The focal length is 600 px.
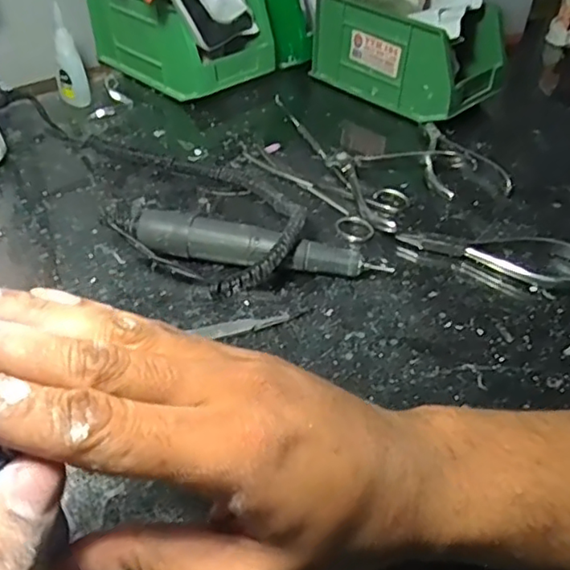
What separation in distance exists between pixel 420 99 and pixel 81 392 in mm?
478

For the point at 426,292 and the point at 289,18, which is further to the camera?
the point at 289,18

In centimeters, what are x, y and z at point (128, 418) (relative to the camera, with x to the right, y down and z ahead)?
(-4.3, 3.6, 16.4)

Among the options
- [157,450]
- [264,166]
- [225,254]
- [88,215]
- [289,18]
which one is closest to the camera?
[157,450]

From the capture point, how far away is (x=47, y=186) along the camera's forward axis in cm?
46.5

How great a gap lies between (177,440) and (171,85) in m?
0.487

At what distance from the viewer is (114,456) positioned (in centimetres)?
16.1

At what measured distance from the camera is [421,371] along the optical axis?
338mm

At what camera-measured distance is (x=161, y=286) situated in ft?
1.263

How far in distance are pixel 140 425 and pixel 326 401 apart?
0.209 ft

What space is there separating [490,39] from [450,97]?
3.64 inches

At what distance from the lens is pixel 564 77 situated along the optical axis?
2.468ft

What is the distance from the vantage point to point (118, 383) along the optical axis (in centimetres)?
17.2

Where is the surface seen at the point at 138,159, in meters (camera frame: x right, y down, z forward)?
(-0.117, -0.100, 0.484)

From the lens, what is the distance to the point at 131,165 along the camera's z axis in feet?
1.590

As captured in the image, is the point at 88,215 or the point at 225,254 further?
the point at 88,215

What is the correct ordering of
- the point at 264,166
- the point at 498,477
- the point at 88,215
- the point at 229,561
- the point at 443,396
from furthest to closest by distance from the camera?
the point at 264,166
the point at 88,215
the point at 443,396
the point at 498,477
the point at 229,561

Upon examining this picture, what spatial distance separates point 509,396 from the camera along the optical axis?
1.066 ft

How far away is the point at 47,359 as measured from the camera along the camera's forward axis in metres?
0.167

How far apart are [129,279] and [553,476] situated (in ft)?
0.896

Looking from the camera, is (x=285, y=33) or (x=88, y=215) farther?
(x=285, y=33)

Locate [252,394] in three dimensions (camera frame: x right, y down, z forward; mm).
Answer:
(-10, 33, 183)
